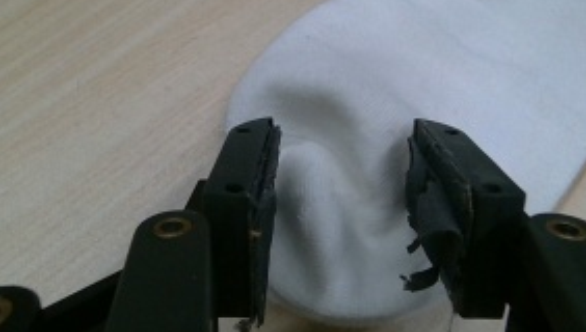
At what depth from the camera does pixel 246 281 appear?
73 millimetres

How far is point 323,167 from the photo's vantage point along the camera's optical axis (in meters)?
0.099

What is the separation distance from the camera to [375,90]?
109mm

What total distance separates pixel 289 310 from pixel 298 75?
0.173 feet

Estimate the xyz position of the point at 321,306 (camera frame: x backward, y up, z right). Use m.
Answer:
(-0.097, -0.029, 0.006)

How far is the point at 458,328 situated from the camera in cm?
10.4

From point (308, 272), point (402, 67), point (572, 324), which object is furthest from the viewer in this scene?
point (402, 67)

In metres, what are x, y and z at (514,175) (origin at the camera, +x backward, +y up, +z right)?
(-0.104, -0.002, 0.052)

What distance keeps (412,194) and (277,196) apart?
0.093 ft

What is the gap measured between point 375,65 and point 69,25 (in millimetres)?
92

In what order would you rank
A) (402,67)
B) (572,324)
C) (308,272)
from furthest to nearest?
(402,67), (308,272), (572,324)

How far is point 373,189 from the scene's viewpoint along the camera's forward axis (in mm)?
100

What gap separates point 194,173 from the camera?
11.8cm

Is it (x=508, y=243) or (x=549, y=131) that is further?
(x=549, y=131)

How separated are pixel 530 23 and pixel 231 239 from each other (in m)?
0.114

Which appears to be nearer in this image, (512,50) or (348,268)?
(348,268)

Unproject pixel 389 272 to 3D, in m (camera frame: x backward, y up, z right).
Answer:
(-0.093, -0.022, 0.020)

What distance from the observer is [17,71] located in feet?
0.420

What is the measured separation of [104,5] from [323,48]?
2.89 inches

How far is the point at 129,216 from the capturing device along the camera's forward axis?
4.47 inches

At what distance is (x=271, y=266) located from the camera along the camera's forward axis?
0.093m

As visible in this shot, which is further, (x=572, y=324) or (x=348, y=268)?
(x=348, y=268)

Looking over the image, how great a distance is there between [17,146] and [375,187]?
0.093 m
